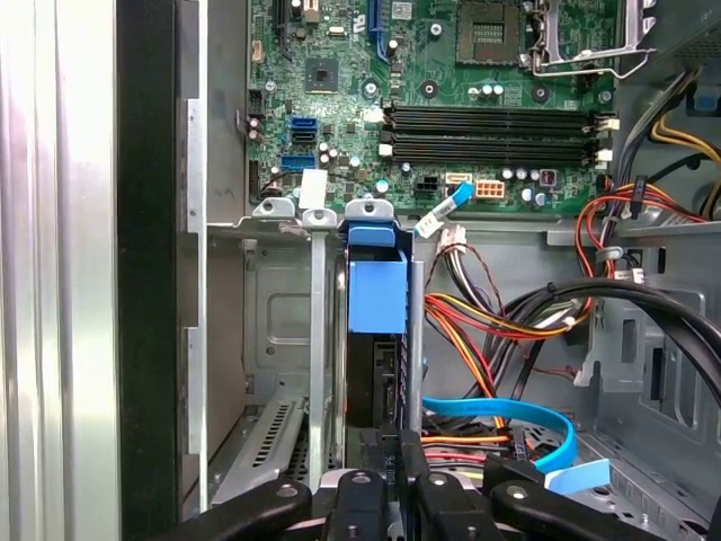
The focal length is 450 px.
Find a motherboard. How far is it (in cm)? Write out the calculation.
Pixel: (414, 98)
Endpoints: (248, 105), (613, 108)
Apparent span = sqrt((613 - 248)^2 + (108 - 105)^2) = 365 px
Real span: about 24.9 cm
Depth = focal length * real span / apparent span = 450 * 24.9 / 365 = 30.7 cm
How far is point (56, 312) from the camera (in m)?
0.324
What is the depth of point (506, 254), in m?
0.320
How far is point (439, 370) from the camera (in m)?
0.323
